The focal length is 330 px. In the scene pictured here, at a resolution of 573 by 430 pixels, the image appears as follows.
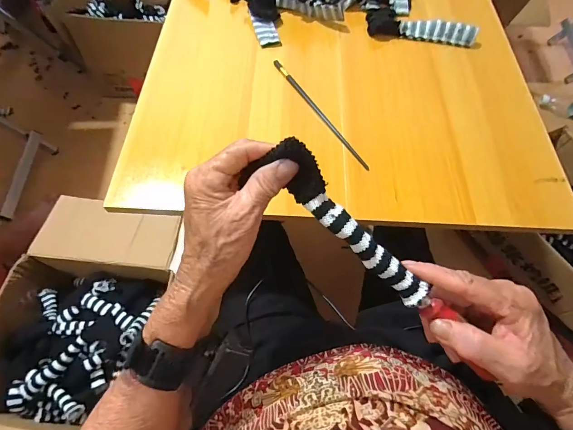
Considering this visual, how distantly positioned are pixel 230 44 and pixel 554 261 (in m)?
0.788

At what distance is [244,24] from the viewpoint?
59.2 cm

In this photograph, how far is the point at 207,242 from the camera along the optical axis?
23.6cm

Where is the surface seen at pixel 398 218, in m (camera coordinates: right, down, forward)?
(0.138, 0.004, 0.408)

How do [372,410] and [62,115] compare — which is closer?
[372,410]

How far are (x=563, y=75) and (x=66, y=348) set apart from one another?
5.952 ft

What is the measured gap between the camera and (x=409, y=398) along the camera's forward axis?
0.900 feet

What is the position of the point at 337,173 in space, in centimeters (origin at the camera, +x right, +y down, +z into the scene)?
(6.6, -5.4, 43.6)

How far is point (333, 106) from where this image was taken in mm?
492

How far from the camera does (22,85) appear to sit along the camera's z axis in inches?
47.47

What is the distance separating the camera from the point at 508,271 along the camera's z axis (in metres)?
0.823

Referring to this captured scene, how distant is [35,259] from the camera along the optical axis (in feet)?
2.118

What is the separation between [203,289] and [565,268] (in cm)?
79.1

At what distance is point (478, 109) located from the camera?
1.620ft

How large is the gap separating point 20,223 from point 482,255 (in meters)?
1.232

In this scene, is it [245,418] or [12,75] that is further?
[12,75]

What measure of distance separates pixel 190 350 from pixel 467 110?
49.2 centimetres

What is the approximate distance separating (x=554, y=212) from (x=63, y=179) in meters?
1.201

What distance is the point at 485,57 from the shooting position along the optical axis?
547 mm

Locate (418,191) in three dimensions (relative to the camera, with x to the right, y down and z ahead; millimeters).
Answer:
(170, -30, 427)

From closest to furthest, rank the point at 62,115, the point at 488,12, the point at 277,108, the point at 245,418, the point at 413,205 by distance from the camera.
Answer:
the point at 245,418 → the point at 413,205 → the point at 277,108 → the point at 488,12 → the point at 62,115

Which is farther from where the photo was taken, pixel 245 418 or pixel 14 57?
pixel 14 57

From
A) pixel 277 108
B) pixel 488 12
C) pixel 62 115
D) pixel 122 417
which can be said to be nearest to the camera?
pixel 122 417
